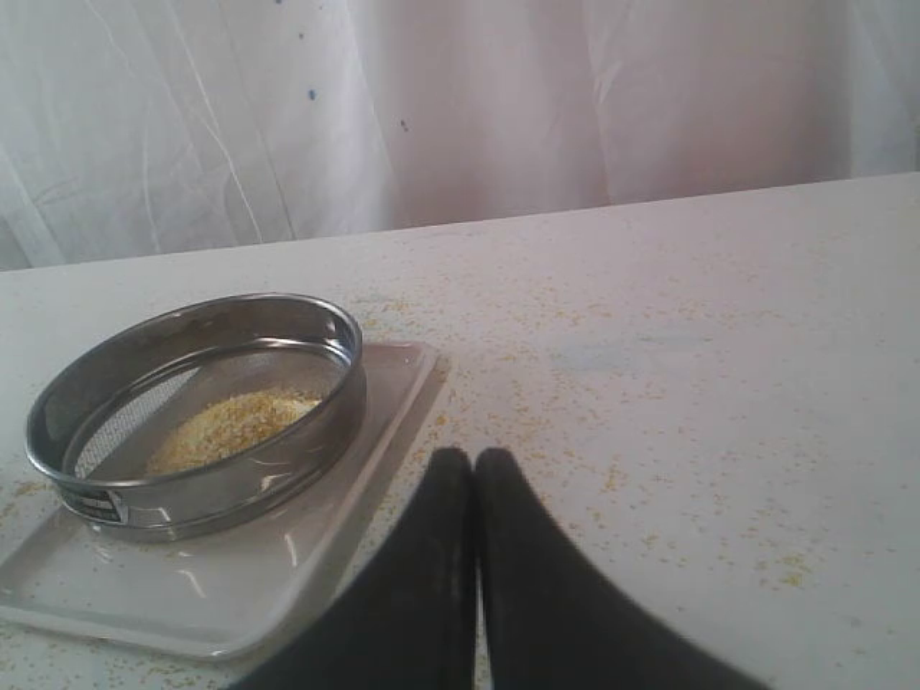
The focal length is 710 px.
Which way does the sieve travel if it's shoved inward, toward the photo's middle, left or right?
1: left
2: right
2
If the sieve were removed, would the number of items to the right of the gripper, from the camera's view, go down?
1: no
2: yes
1
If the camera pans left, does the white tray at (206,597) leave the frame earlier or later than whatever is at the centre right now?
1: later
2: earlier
1
